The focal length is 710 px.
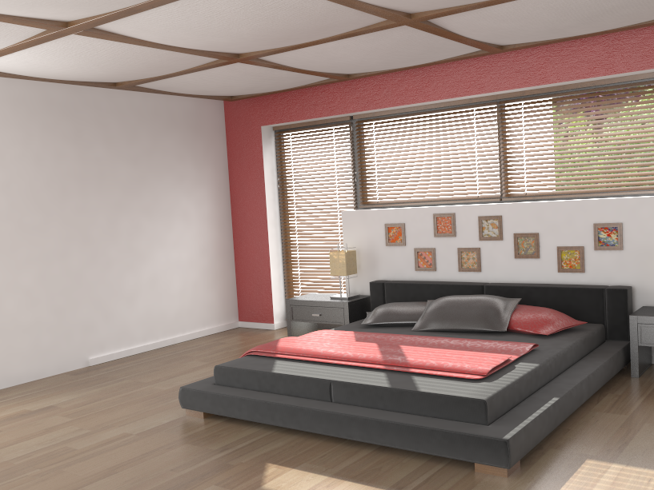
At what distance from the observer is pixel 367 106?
6.47 metres

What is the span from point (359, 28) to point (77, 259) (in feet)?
10.4

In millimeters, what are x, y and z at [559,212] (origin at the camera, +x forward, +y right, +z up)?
(5436, 1773, 250)

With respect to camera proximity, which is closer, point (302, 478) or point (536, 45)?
point (302, 478)

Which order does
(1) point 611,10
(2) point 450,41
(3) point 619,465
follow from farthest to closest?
(2) point 450,41 → (1) point 611,10 → (3) point 619,465

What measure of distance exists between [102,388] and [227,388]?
55.9 inches

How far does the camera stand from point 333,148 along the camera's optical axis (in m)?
6.93

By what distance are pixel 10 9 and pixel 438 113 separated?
382cm

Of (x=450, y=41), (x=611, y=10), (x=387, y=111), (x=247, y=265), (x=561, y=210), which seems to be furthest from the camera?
(x=247, y=265)

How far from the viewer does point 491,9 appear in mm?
4154

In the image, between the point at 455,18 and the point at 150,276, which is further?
the point at 150,276

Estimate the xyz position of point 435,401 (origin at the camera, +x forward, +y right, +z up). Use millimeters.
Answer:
(3586, 549, -792)

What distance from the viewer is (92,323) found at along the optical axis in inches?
242

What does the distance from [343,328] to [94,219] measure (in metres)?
2.43

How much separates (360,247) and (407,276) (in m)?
0.54

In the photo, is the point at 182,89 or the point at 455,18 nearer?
the point at 455,18

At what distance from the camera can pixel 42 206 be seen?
5.78 meters

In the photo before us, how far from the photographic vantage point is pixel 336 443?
384cm

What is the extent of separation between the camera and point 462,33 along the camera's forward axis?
4.75m

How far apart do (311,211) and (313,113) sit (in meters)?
1.01

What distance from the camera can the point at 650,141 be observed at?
534 centimetres

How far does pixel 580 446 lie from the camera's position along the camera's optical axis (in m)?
3.60

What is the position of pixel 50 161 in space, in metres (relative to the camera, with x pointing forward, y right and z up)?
(5.85, -2.29, 0.70)
